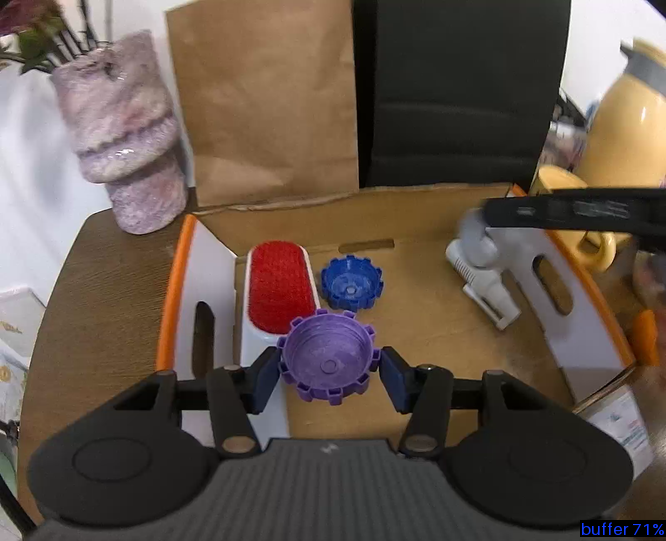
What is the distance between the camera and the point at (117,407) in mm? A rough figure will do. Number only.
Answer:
68
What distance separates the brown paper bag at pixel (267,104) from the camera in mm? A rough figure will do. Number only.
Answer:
299
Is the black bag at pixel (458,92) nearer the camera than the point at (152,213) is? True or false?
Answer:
true
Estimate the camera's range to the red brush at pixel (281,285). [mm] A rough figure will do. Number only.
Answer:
231
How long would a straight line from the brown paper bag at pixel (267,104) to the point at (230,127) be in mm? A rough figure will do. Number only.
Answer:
52
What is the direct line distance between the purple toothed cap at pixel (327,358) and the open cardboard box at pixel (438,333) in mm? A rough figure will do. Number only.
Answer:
143
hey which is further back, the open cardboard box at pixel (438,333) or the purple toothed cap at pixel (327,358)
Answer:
open cardboard box
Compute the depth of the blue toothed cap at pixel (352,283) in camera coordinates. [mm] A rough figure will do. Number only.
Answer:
268
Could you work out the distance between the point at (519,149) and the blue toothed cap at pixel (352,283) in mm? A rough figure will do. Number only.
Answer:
302
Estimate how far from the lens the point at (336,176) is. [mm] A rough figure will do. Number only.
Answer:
363
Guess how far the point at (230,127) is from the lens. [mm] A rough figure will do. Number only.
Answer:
317
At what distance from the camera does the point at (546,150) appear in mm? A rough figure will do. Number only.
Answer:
353
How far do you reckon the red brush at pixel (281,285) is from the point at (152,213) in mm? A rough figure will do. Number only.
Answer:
225
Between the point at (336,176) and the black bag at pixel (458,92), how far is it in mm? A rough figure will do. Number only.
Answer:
179
